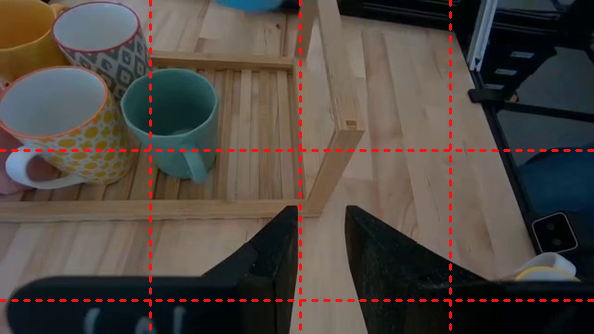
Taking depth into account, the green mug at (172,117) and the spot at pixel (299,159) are 16.1 centimetres apart.
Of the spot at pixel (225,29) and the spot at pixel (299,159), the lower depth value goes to the spot at pixel (299,159).
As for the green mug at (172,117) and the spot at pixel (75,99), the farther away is the green mug at (172,117).
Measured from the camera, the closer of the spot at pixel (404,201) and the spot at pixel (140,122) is the spot at pixel (140,122).
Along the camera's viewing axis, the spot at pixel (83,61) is 30.6 centimetres out.
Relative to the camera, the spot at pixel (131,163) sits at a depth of 34.6 centimetres.
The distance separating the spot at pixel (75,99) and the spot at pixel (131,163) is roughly 9.1 centimetres.
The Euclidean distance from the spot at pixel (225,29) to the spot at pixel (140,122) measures 27.9 centimetres.
